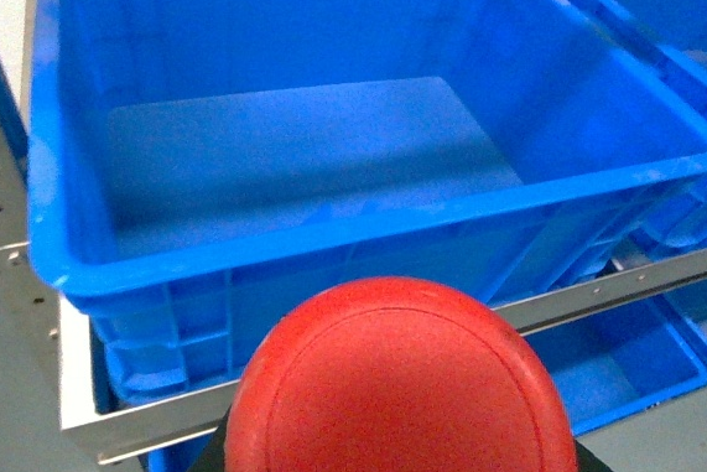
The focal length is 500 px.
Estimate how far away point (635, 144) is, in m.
0.415
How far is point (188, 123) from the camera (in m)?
0.504
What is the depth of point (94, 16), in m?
0.421
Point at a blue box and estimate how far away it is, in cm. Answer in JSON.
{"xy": [287, 247], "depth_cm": 23.7}
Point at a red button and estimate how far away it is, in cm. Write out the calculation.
Pixel: (401, 409)
Edges: (237, 392), (557, 392)
Span in the image = 557 - 237 = 320 px
Physical span ≈ 4.4 cm
Distance from the camera = focal length · physical span / span in the image = 500 · 4.4 / 320 = 6.9 cm
